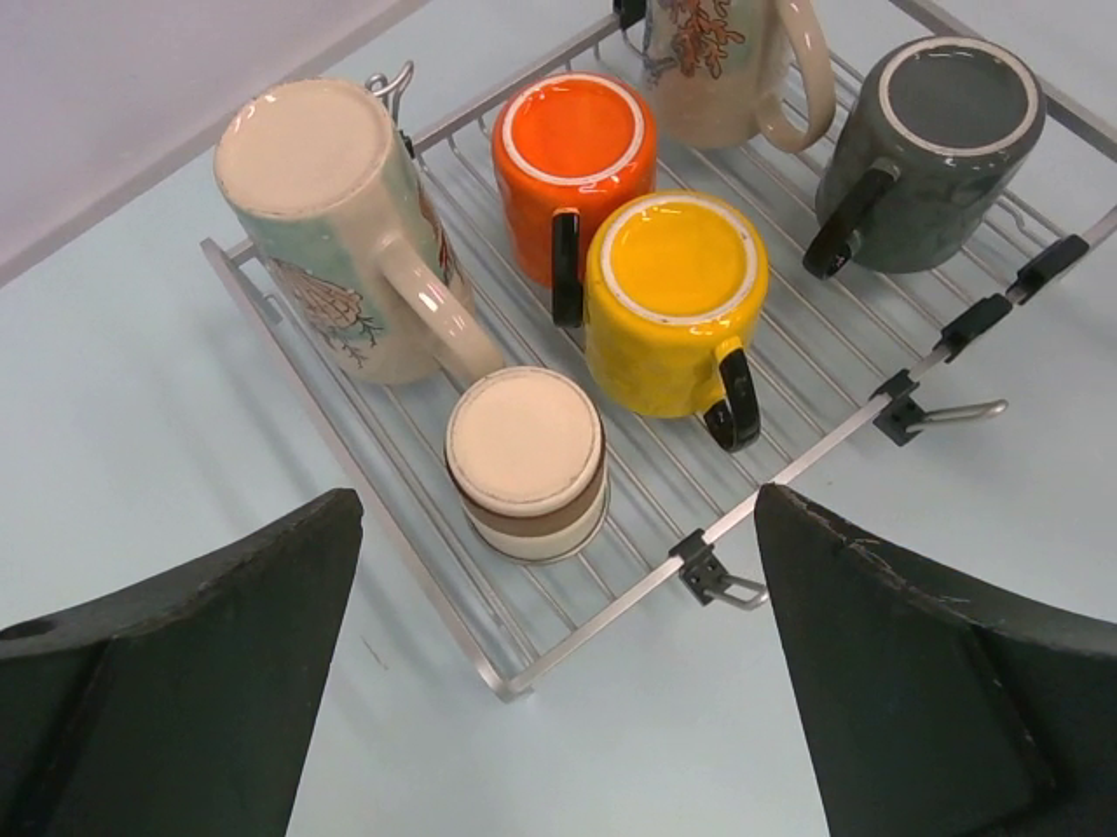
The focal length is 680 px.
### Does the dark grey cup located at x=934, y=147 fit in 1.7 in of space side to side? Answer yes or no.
No.

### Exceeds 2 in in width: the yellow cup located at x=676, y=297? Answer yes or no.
Yes.

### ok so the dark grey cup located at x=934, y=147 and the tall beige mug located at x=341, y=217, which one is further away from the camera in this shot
dark grey cup

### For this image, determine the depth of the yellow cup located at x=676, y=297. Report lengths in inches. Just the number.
11.8

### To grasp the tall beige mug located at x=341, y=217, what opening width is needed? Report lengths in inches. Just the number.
3.0

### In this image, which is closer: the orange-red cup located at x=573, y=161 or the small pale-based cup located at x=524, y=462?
small pale-based cup

